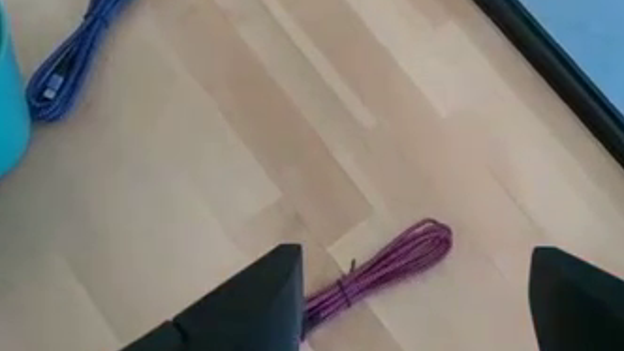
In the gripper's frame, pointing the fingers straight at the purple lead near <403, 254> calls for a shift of 0.014 metres to the right and 0.149 metres down.
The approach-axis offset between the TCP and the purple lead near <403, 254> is 0.281 metres.
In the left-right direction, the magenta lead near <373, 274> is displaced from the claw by 0.006 metres to the left.
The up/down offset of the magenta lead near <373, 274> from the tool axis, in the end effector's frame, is 0.159 metres down.
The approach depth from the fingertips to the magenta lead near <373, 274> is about 0.269 metres.
